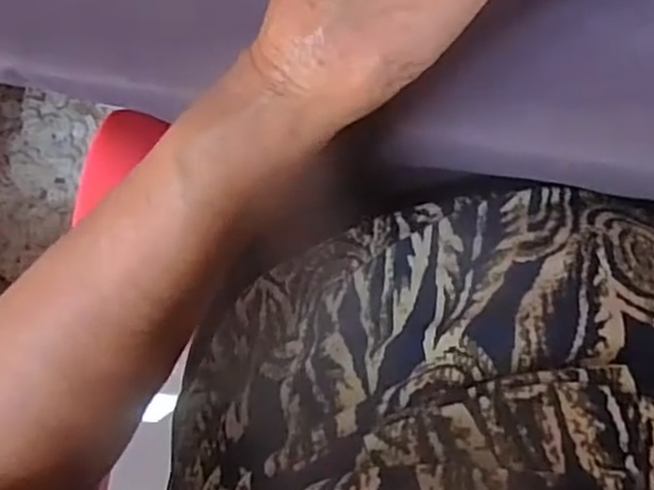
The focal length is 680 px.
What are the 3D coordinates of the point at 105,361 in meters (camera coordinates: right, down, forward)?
(-0.073, 0.038, 0.236)

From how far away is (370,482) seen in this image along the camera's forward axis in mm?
200

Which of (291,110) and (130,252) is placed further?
(130,252)

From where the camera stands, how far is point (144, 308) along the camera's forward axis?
0.754 feet

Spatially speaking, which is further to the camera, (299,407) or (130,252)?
(299,407)

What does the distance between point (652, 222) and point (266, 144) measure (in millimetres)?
186

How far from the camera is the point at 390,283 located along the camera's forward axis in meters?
0.278

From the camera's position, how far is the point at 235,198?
207 millimetres

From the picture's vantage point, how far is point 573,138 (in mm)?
260

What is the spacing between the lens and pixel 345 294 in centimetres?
28.7

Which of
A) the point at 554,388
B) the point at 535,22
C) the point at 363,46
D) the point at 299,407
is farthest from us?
the point at 299,407

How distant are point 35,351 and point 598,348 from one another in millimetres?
189

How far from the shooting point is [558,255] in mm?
264

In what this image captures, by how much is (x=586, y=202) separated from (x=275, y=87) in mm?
168

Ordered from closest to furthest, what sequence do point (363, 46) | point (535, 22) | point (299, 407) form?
1. point (363, 46)
2. point (535, 22)
3. point (299, 407)

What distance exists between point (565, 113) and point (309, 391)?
0.146 meters

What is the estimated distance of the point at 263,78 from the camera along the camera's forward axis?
191 mm

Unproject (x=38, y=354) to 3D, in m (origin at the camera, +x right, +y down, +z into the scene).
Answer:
(-0.095, 0.035, 0.235)

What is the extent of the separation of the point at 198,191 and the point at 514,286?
4.95 inches

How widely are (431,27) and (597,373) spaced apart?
0.125 m

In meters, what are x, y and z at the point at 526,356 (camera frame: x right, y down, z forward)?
(0.069, 0.037, 0.236)

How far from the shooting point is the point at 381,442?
0.222 metres

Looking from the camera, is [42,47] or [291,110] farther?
[42,47]
